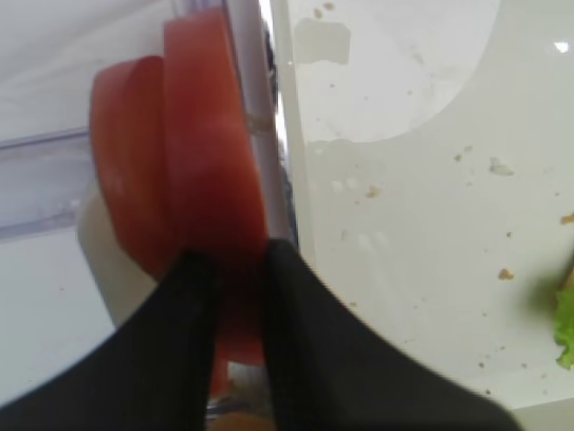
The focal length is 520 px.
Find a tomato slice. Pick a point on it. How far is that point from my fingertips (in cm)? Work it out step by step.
Where the fingertips would meet: at (241, 275), depth ≈ 12.1 cm
Tomato slice: at (126, 106), depth ≈ 10.8 cm
Ahead = object depth - fingertip depth = 10.8 - 12.1 = -1.3 cm
Right of the fingertips ≈ -2.4 cm
Down from the fingertips ≈ -3.8 cm
Distance = √(ahead² + right² + down²) = √((-1.3)² + (-2.4)² + (-3.8)²) = 4.7 cm
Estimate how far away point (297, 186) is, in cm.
17.8
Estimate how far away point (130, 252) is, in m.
0.107
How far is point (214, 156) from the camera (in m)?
0.096
